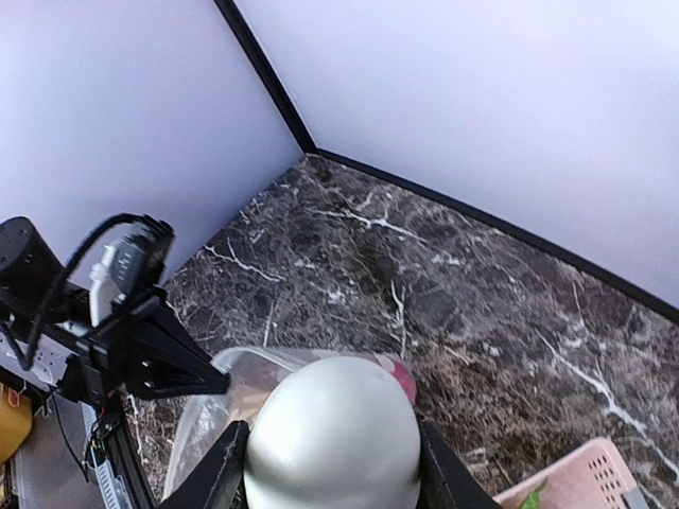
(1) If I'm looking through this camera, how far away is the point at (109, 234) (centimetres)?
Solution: 72.3 cm
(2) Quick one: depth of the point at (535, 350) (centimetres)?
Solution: 39.3 cm
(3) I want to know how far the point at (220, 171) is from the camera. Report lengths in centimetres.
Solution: 83.6 cm
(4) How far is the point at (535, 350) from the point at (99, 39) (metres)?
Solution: 0.916 m
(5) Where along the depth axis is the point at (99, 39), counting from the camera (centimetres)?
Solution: 53.8 cm
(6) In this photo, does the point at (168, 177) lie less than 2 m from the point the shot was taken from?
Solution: yep
